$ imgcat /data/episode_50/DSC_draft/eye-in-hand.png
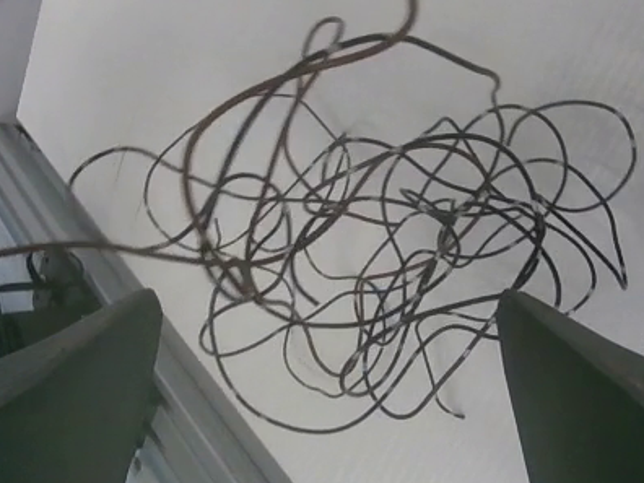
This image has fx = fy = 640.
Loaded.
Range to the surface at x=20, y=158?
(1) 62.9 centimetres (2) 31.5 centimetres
(1) 62.9 centimetres
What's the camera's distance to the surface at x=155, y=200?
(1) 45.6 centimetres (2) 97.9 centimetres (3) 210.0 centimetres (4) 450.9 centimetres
(1) 45.6 centimetres
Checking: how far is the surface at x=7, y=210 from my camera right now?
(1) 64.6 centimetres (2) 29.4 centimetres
(1) 64.6 centimetres
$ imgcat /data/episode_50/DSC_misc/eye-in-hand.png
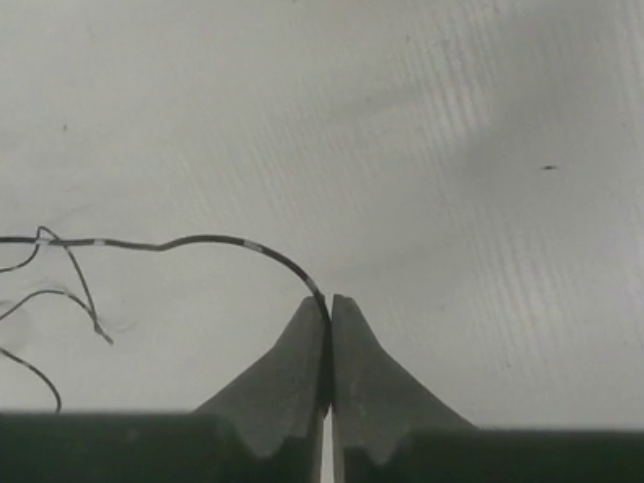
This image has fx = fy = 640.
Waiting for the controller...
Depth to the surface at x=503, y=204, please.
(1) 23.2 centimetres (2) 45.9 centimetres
(1) 23.2 centimetres
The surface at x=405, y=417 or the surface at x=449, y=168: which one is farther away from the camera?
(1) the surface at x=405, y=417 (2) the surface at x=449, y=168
(2) the surface at x=449, y=168
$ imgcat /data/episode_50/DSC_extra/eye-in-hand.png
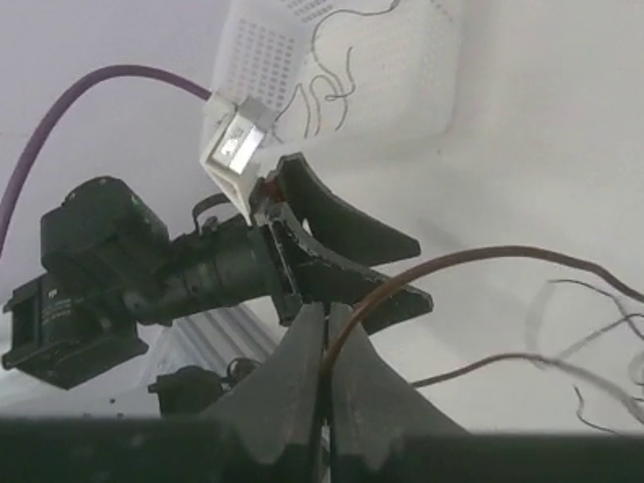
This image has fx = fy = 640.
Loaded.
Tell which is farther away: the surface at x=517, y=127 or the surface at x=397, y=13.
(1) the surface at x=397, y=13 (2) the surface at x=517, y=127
(1) the surface at x=397, y=13
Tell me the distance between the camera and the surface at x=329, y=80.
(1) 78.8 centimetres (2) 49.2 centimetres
(1) 78.8 centimetres
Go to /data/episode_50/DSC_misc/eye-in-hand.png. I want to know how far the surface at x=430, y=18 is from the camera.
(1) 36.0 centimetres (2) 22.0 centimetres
(2) 22.0 centimetres
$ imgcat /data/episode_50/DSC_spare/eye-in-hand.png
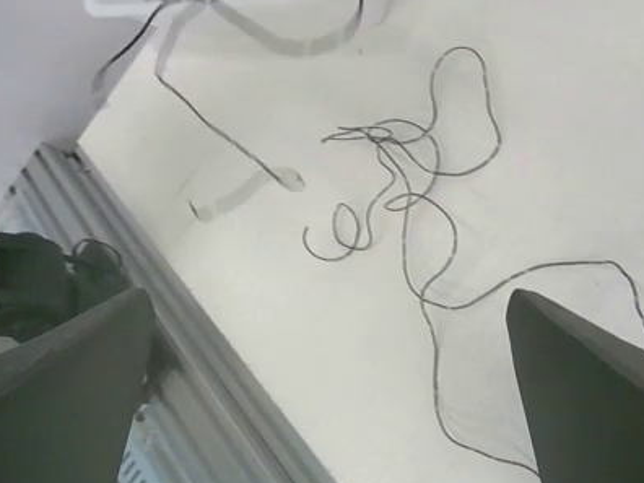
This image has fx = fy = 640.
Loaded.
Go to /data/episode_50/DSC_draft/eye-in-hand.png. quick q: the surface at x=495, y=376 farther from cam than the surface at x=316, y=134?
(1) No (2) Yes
(1) No
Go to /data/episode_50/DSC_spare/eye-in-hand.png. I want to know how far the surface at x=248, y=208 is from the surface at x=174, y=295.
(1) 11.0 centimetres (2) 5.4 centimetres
(1) 11.0 centimetres
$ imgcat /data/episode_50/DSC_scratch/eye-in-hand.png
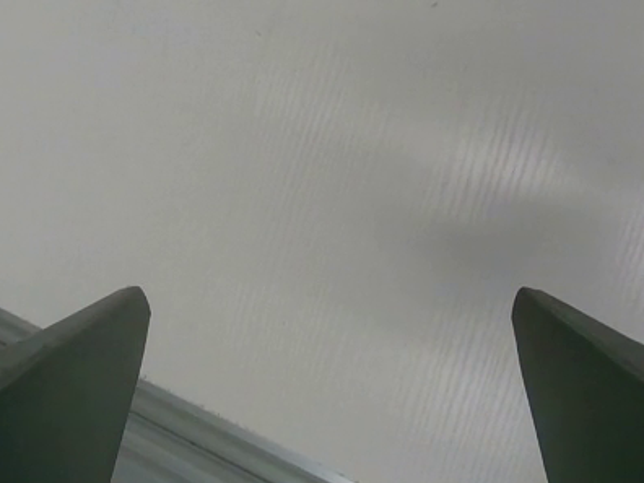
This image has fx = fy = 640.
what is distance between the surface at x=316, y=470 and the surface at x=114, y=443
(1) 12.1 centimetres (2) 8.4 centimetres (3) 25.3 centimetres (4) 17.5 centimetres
(3) 25.3 centimetres
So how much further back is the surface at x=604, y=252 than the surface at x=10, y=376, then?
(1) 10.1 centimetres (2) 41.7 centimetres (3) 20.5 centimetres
(3) 20.5 centimetres
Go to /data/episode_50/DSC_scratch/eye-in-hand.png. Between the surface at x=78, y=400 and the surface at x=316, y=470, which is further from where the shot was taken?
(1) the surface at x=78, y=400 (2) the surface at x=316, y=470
(2) the surface at x=316, y=470
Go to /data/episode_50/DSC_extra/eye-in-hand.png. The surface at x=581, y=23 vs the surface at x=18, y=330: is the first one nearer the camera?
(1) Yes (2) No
(2) No
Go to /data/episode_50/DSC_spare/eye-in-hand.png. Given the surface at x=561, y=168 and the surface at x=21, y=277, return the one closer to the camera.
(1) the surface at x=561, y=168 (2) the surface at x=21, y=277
(1) the surface at x=561, y=168
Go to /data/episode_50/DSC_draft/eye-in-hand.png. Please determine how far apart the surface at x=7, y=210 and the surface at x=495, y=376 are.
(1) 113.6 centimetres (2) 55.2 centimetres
(2) 55.2 centimetres
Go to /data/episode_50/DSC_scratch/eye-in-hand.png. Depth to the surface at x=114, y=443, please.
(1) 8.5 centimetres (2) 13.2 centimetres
(2) 13.2 centimetres
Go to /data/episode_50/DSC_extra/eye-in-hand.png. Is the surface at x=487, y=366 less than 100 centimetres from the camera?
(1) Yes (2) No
(1) Yes
